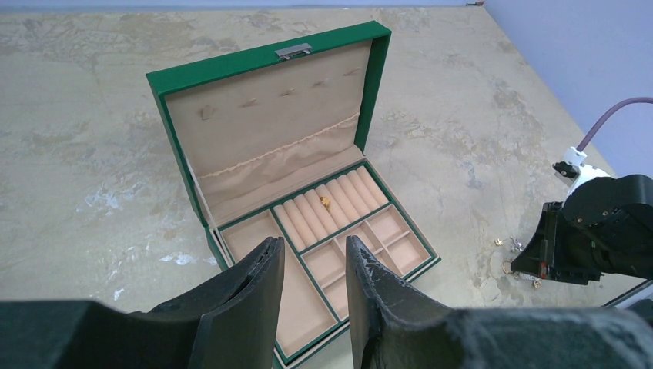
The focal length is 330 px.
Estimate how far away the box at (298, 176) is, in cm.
31.5
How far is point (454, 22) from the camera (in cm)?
78.4
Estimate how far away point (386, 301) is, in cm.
7.6
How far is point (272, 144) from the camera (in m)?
0.360
